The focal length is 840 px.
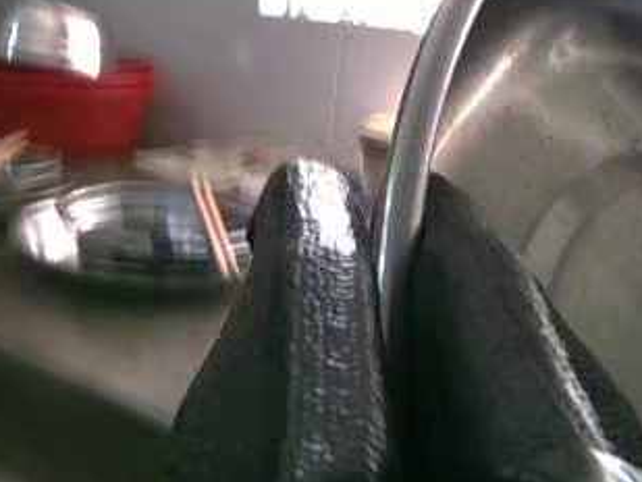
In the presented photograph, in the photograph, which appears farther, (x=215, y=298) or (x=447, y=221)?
(x=215, y=298)

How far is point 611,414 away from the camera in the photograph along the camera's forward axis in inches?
2.57

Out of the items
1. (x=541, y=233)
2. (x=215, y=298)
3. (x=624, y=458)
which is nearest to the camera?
(x=624, y=458)

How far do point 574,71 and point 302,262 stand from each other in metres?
0.095

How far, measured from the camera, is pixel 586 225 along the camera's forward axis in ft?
0.479

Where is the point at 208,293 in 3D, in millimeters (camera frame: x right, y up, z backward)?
(-76, -35, -577)

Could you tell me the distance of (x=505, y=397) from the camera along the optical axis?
0.065 m

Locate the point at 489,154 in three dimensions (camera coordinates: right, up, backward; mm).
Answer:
(26, 14, -133)

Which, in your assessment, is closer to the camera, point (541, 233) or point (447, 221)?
point (447, 221)

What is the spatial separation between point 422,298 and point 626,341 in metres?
0.079

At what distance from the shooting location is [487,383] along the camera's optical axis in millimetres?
66

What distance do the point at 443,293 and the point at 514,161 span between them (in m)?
0.067

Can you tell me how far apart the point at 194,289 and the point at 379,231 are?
1.678ft

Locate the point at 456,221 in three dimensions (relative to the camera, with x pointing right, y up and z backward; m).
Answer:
(0.013, 0.002, -0.082)

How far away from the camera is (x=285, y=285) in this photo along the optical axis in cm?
7.0

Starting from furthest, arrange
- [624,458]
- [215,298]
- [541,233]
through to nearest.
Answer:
[215,298] > [541,233] > [624,458]

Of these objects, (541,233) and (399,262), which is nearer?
(399,262)

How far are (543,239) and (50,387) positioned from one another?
0.373 metres

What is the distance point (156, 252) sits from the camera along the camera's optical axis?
530mm

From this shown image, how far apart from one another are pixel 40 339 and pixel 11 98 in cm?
48.9

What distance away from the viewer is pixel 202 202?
633 millimetres

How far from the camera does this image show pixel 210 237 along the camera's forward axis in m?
0.579

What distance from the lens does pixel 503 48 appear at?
0.136m
